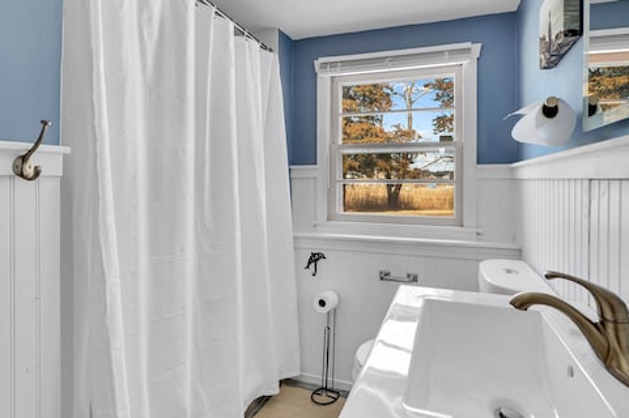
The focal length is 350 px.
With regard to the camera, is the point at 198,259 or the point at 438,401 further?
the point at 198,259

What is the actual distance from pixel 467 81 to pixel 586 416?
184cm

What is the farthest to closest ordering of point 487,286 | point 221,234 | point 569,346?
point 221,234 → point 487,286 → point 569,346

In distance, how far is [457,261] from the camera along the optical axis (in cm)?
192

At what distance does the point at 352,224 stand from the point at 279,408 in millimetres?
1136

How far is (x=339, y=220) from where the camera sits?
7.76 feet

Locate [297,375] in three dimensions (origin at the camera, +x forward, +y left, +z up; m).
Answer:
(2.31, 0.09, -1.05)

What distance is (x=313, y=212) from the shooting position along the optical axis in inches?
94.0

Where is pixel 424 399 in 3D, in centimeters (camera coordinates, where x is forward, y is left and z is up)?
(72, -23, -39)

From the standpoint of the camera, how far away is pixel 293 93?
7.90 feet

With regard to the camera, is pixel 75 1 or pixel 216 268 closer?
pixel 75 1

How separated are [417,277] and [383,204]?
521mm

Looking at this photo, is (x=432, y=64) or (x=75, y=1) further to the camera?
(x=432, y=64)

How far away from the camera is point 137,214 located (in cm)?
128

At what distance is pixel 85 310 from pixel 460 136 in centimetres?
198

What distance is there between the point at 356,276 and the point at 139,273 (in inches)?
48.4

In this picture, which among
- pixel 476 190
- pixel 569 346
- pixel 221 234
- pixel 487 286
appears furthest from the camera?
pixel 476 190

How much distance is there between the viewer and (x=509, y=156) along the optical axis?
190 centimetres

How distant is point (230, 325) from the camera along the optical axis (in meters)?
1.70

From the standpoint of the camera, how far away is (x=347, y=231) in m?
2.30

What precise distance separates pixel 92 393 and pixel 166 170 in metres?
0.75

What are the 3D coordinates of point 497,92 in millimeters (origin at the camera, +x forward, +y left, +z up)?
(1903, -1083, 690)

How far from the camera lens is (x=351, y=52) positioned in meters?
2.21
